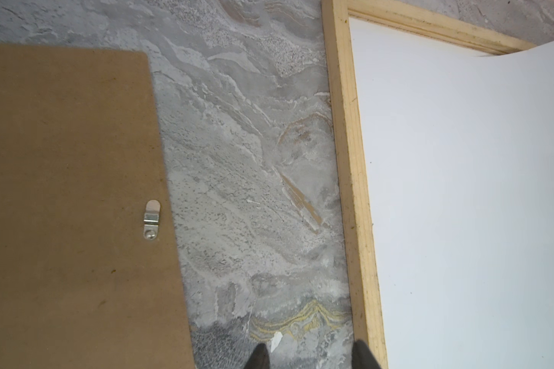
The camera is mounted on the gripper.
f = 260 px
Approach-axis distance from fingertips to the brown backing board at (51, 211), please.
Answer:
6.9 centimetres more.
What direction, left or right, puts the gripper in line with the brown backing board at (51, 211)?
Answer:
Confirmed: left.
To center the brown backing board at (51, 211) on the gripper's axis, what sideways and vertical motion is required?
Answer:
The gripper should go 14.4 centimetres to the left and 2.2 centimetres up.
